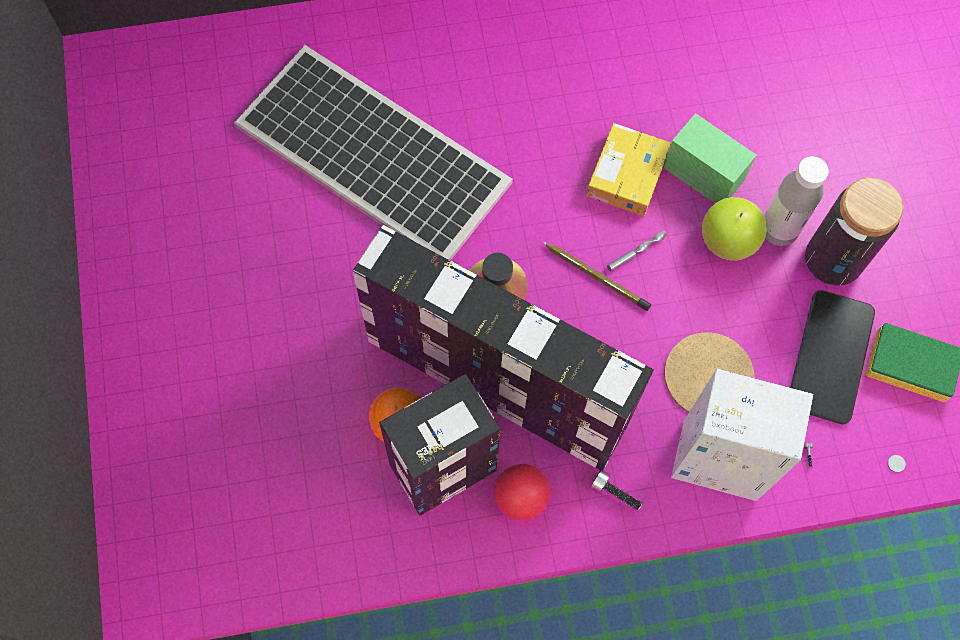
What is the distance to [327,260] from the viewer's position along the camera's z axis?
1.333 m

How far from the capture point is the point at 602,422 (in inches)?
43.67

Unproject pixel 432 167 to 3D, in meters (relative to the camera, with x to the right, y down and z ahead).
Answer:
(-0.054, -0.172, 1.356)

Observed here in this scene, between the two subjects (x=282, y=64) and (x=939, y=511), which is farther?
(x=939, y=511)

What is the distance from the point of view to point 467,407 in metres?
1.101

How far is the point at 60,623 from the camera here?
106.2 centimetres

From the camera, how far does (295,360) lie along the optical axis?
50.85 inches

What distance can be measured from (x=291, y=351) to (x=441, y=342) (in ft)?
0.704

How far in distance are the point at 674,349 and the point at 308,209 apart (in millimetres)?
437

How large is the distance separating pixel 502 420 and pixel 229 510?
29.8 cm

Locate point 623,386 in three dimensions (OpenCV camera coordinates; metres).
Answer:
(0.129, 0.060, 1.076)

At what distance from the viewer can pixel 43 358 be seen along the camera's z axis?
1141mm

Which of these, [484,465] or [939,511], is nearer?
[484,465]

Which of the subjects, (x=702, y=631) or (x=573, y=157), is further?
(x=702, y=631)

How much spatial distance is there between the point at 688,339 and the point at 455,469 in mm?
322

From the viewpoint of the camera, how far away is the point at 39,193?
122.0 cm

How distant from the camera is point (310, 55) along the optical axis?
1.406 meters
